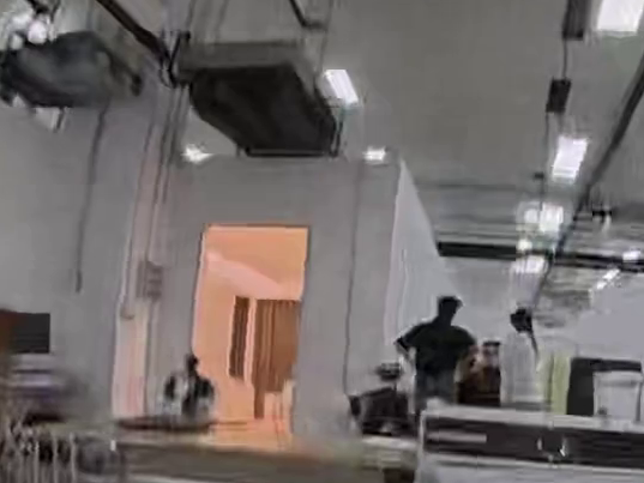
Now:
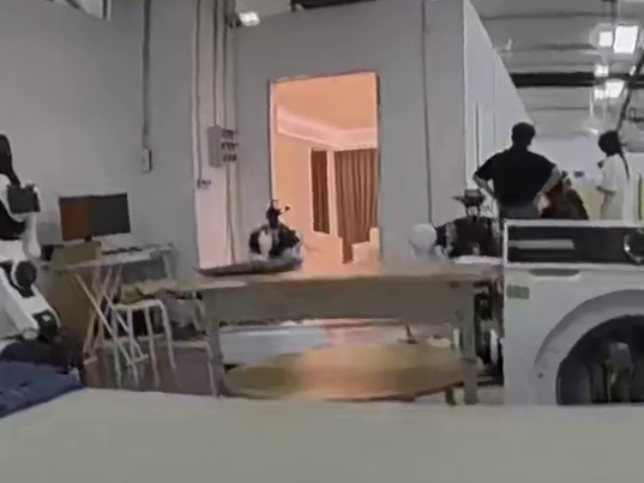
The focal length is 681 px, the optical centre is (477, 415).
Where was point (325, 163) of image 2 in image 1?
[247, 311]
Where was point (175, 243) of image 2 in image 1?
[91, 372]
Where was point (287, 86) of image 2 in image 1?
[221, 230]
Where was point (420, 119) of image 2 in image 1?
[345, 278]
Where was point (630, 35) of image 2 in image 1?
[555, 214]
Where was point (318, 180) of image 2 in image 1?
[238, 326]
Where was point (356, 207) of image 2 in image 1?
[273, 358]
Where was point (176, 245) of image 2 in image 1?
[92, 374]
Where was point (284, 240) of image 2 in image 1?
[199, 390]
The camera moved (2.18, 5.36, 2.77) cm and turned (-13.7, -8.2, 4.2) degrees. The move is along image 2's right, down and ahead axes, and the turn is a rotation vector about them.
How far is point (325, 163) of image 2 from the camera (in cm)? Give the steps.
Match in image 1: (247, 311)
Lens distortion: too large to triangulate
Depth by eye ≈ 654.7 cm
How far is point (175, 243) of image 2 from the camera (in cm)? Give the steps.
Match in image 1: (91, 372)
Lens distortion: too large to triangulate
Depth by eye ≈ 579.4 cm
